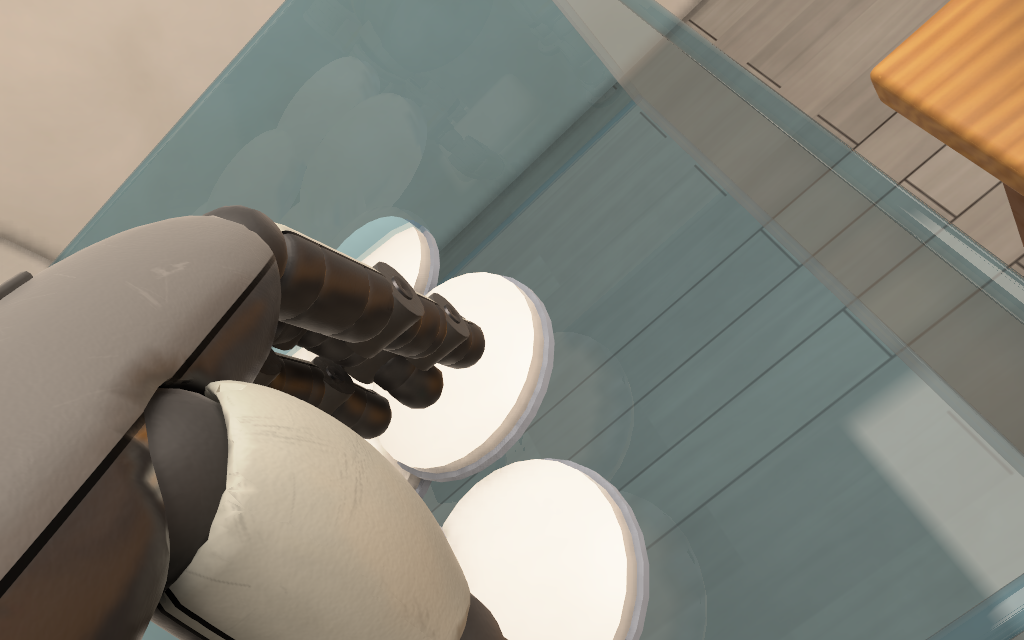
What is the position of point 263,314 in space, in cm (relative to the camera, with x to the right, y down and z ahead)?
(-3.0, -0.1, 9.8)

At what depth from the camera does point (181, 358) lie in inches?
3.12

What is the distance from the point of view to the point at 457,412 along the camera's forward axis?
2.129ft

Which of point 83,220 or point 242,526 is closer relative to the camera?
point 242,526

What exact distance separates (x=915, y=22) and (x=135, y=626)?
1.733 m

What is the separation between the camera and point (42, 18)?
55.83 inches

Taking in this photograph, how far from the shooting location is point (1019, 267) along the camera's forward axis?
120.9 cm

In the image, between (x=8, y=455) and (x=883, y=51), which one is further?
(x=883, y=51)

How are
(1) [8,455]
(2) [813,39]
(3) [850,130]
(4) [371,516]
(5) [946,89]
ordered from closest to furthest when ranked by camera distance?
(1) [8,455] → (4) [371,516] → (5) [946,89] → (3) [850,130] → (2) [813,39]

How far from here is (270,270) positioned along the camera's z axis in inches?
4.13

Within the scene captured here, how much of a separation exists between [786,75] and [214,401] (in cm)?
173.2

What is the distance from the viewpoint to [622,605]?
1.725 feet

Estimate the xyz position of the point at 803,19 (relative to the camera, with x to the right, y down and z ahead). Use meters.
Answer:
(0.599, -0.618, 1.669)

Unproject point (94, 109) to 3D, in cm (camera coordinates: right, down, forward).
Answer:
(-79.5, -40.1, 154.6)

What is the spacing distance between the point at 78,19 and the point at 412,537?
165.0 centimetres

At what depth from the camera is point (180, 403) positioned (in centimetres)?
7.6

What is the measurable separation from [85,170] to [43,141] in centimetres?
9.0

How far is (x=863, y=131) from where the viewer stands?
57.89 inches

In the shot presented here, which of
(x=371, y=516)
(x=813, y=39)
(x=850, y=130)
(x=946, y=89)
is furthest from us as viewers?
(x=813, y=39)

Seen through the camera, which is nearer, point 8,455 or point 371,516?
point 8,455

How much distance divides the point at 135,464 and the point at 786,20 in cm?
185.1

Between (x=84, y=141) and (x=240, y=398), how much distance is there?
1738 millimetres

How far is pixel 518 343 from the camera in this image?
0.647m
